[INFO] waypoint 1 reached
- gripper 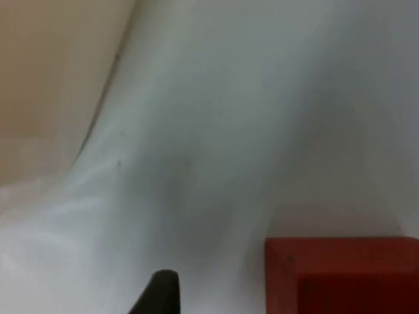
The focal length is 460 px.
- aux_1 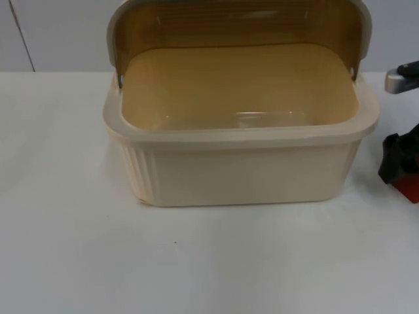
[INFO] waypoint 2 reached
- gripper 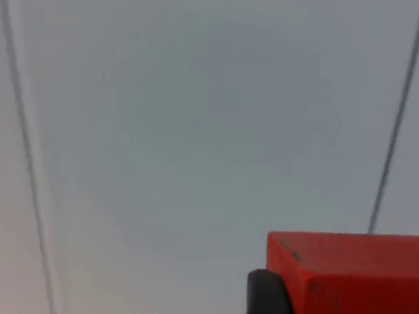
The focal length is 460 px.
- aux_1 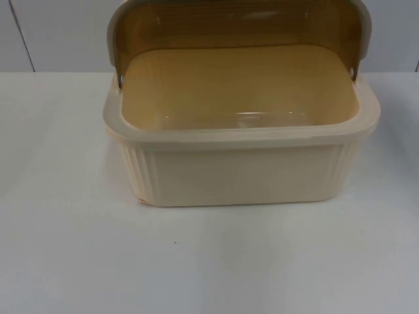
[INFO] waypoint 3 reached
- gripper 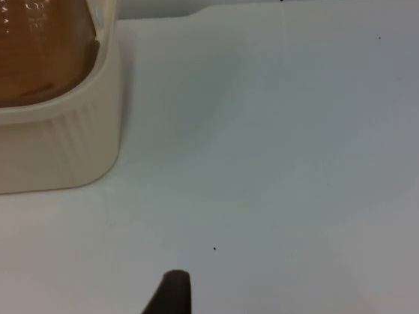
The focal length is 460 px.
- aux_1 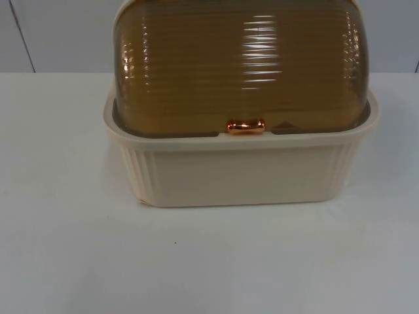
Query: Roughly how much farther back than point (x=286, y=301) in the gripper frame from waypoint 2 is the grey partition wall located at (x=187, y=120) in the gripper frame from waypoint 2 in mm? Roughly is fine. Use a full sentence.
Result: Relative to the camera, the grey partition wall located at (x=187, y=120) in the gripper frame from waypoint 2 is deeper than point (x=286, y=301) in the gripper frame from waypoint 2 by 383 mm.
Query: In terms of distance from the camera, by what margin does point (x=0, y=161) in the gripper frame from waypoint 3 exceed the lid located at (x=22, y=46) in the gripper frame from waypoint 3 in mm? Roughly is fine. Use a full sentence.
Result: From the viewpoint, point (x=0, y=161) in the gripper frame from waypoint 3 is farther than the lid located at (x=22, y=46) in the gripper frame from waypoint 3 by approximately 63 mm.
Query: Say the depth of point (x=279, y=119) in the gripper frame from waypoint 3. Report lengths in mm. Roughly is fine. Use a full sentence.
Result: Point (x=279, y=119) in the gripper frame from waypoint 3 sits 562 mm from the camera.
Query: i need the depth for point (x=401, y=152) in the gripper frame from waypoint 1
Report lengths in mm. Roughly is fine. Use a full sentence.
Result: In camera coordinates, point (x=401, y=152) in the gripper frame from waypoint 1 has a depth of 148 mm.
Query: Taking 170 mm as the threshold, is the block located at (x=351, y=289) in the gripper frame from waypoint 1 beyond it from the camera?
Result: No.
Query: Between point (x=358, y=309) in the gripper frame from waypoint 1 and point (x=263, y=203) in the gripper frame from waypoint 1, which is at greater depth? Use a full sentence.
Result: Between point (x=358, y=309) in the gripper frame from waypoint 1 and point (x=263, y=203) in the gripper frame from waypoint 1, the object deeper in the scene is point (x=263, y=203) in the gripper frame from waypoint 1.
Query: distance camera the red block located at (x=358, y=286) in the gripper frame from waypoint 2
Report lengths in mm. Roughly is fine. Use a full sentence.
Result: Along the camera's viewing axis, the red block located at (x=358, y=286) in the gripper frame from waypoint 2 is 88 mm out.
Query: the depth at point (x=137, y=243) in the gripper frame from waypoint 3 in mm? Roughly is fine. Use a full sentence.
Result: Measured from the camera, point (x=137, y=243) in the gripper frame from waypoint 3 is 451 mm away.
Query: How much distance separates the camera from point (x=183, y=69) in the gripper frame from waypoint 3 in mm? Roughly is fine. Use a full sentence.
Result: The depth of point (x=183, y=69) in the gripper frame from waypoint 3 is 640 mm.
